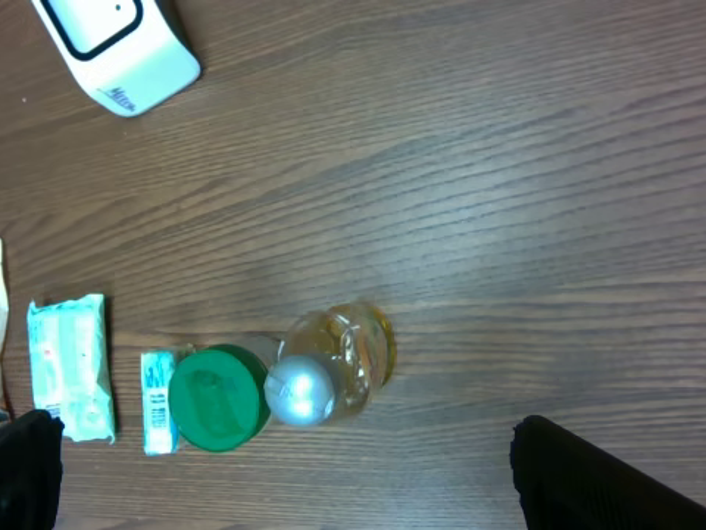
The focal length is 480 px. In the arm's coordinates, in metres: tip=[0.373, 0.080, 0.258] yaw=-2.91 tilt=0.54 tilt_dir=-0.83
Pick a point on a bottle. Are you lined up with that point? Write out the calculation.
Bottle: at (334, 367)
Spot straight below the gripper: (403, 323)
Gap right in the image ≈ -0.019 m
Gap up in the image ≈ -0.008 m
Image right, in the arm's axes = (cos(yaw), sin(yaw)) = (cos(-2.91), sin(-2.91)) = (-0.973, -0.230)
Image up, in the arm's axes = (-sin(yaw), cos(yaw)) = (0.230, -0.973)
Move = gap right × image right + gap up × image up = -0.019 × (-0.973, -0.230) + (-0.008) × (0.230, -0.973) = (0.017, 0.012) m
Goal = tip + move = (0.373, 0.080) + (0.017, 0.012) = (0.390, 0.092) m
Length of the move = √(0.017² + 0.012²) = 0.021 m
Lined up (within 0.02 m)? 0.021 ≥ 0.02, so no
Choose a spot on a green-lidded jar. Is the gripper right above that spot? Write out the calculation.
Green-lidded jar: at (219, 410)
Spot straight below the gripper: (403, 323)
Gap right in the image ≈ -0.108 m
Gap up in the image ≈ -0.051 m
Image right, in the arm's axes = (cos(yaw), sin(yaw)) = (cos(-2.91), sin(-2.91)) = (-0.973, -0.230)
Image up, in the arm's axes = (-sin(yaw), cos(yaw)) = (0.230, -0.973)
Move = gap right × image right + gap up × image up = -0.108 × (-0.973, -0.230) + (-0.051) × (0.230, -0.973) = (0.093, 0.074) m
Goal = tip + move = (0.373, 0.080) + (0.093, 0.074) = (0.466, 0.154) m
Length of the move = √(0.093² + 0.074²) = 0.119 m
Lined up (within 0.02 m)? 0.119 ≥ 0.02, so no
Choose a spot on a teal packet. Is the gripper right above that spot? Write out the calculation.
Teal packet: at (65, 324)
Spot straight below the gripper: (403, 323)
Gap right in the image ≈ -0.284 m
Gap up in the image ≈ -0.007 m
Image right, in the arm's axes = (cos(yaw), sin(yaw)) = (cos(-2.91), sin(-2.91)) = (-0.973, -0.230)
Image up, in the arm's axes = (-sin(yaw), cos(yaw)) = (0.230, -0.973)
Move = gap right × image right + gap up × image up = -0.284 × (-0.973, -0.230) + (-0.007) × (0.230, -0.973) = (0.275, 0.072) m
Goal = tip + move = (0.373, 0.080) + (0.275, 0.072) = (0.648, 0.152) m
Length of the move = √(0.275² + 0.072²) = 0.284 m
Lined up (within 0.02 m)? 0.284 ≥ 0.02, so no
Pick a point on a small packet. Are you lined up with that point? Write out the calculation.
Small packet: at (158, 361)
Spot straight below the gripper: (403, 323)
Gap right in the image ≈ -0.175 m
Gap up in the image ≈ -0.029 m
Image right, in the arm's axes = (cos(yaw), sin(yaw)) = (cos(-2.91), sin(-2.91)) = (-0.973, -0.230)
Image up, in the arm's axes = (-sin(yaw), cos(yaw)) = (0.230, -0.973)
Move = gap right × image right + gap up × image up = -0.175 × (-0.973, -0.230) + (-0.029) × (0.230, -0.973) = (0.164, 0.068) m
Goal = tip + move = (0.373, 0.080) + (0.164, 0.068) = (0.537, 0.148) m
Length of the move = √(0.164² + 0.068²) = 0.178 m
Lined up (within 0.02 m)? 0.178 ≥ 0.02, so no
